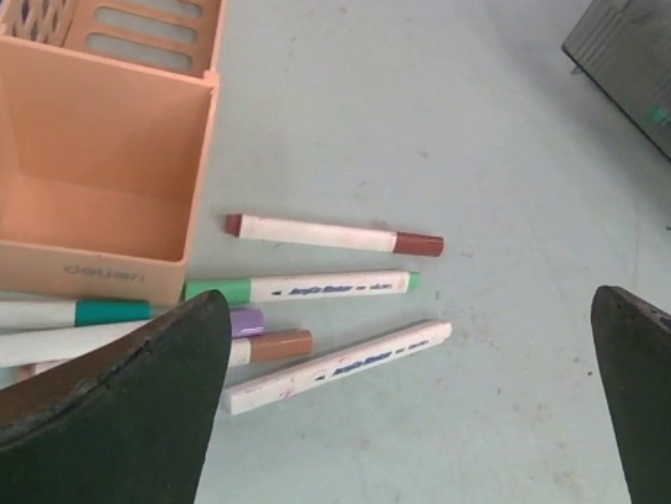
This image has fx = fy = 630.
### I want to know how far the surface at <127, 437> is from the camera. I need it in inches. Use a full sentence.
Relative to the camera, the surface at <127, 437> sits at a depth of 4.1 in.

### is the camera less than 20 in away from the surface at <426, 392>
Yes

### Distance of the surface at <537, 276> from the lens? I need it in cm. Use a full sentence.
The camera sees the surface at <537, 276> at a depth of 38.5 cm.

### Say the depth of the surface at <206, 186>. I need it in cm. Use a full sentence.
From where the picture was taken, the surface at <206, 186> is about 35.1 cm away.

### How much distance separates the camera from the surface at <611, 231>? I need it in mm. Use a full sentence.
The surface at <611, 231> sits 425 mm from the camera.

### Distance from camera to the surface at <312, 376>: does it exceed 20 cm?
Yes

